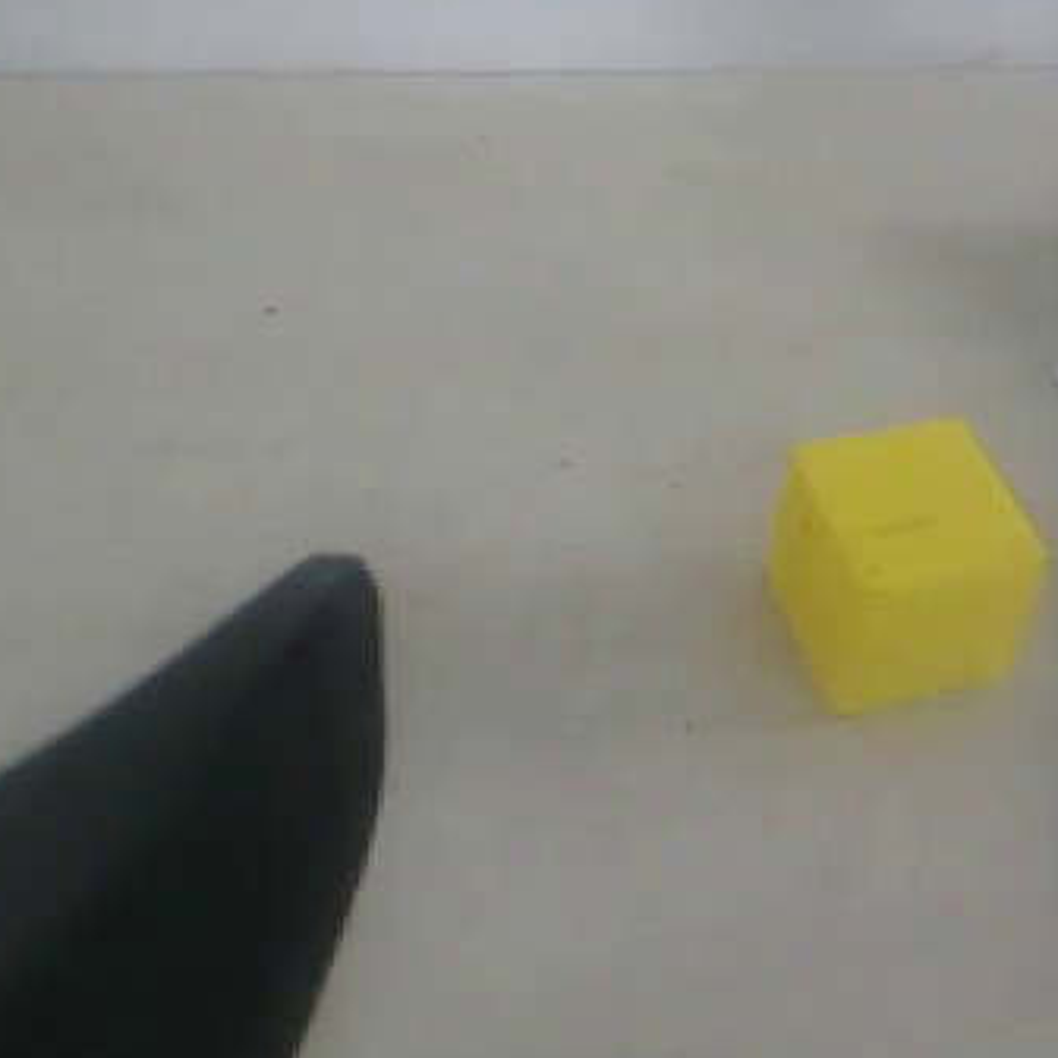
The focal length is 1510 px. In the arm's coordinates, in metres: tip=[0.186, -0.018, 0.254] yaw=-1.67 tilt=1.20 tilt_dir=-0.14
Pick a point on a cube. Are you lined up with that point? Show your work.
Cube: pixel (905, 562)
Where the gripper would land if lowered vertically: below the image
Gap right in the image ≈ 0.082 m
Gap up in the image ≈ 0.212 m
Image right, in the arm's axes = (cos(yaw), sin(yaw)) = (cos(-1.67), sin(-1.67)) = (-0.099, -0.995)
Image up, in the arm's axes = (-sin(yaw), cos(yaw)) = (0.995, -0.099)
Move = gap right × image right + gap up × image up = 0.082 × (-0.099, -0.995) + 0.212 × (0.995, -0.099) = (0.203, -0.103) m
Target = tip + move = (0.186, -0.018) + (0.203, -0.103) = (0.389, -0.121) m
Distance to move = √(0.203² + (-0.103)²) = 0.228 m
Lined up (within 0.02 m)? 0.228 ≥ 0.02, so no
